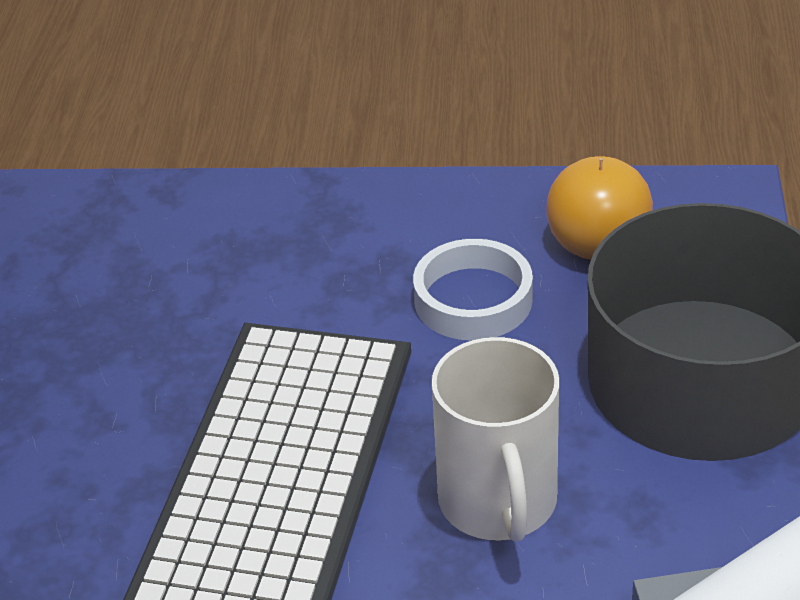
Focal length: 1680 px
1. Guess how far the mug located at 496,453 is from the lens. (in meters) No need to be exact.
Its depth is about 1.1 meters.
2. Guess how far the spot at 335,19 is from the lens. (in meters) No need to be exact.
Its depth is about 3.0 meters.
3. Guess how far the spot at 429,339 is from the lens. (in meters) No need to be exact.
Its depth is about 1.3 meters.
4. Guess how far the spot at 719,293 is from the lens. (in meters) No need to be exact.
Its depth is about 1.3 meters.
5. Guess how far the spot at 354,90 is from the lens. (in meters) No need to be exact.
Its depth is about 2.9 meters.
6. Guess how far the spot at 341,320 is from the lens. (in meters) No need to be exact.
Its depth is about 1.3 meters.
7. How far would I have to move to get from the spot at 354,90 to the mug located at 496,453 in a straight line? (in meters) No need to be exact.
approx 1.9 meters
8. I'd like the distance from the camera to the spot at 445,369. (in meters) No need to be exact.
About 1.1 meters from the camera.
